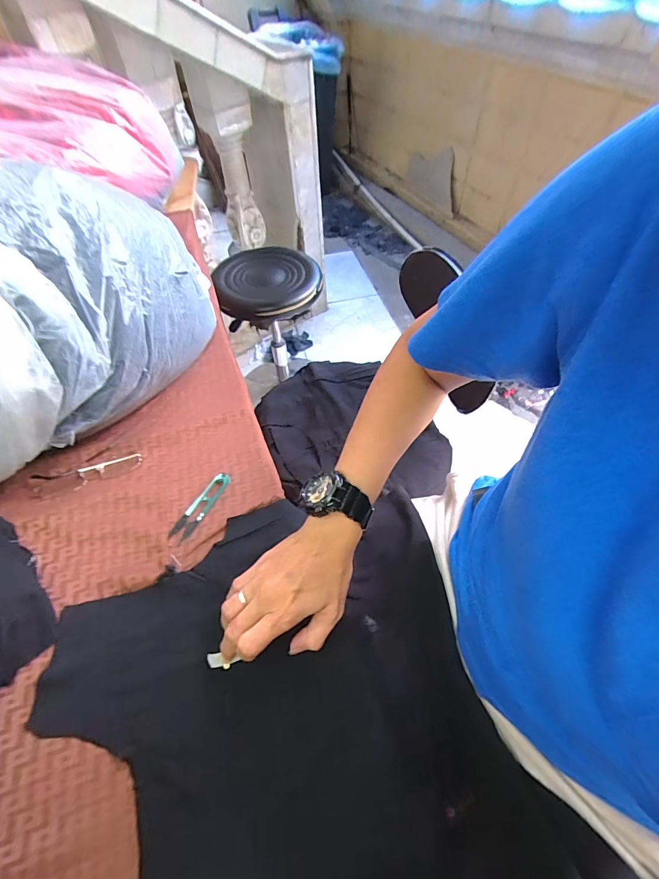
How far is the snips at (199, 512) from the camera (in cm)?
47.5
